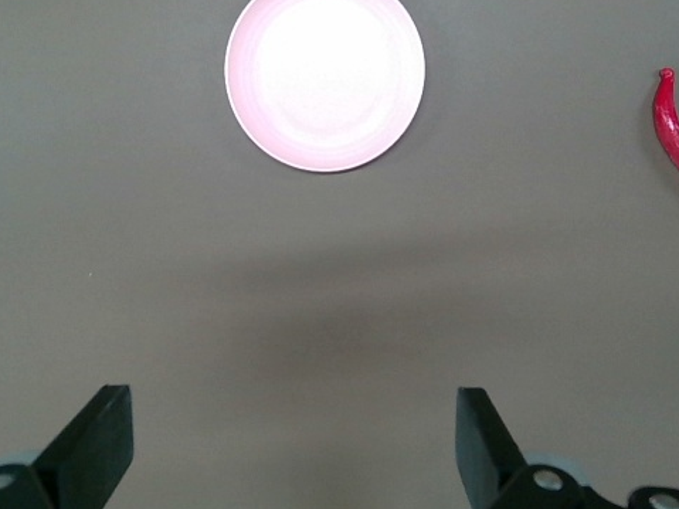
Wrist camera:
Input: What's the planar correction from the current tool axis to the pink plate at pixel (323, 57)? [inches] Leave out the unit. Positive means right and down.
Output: (0.1, -6.4)
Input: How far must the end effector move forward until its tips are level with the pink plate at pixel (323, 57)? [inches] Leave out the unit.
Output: 16.0
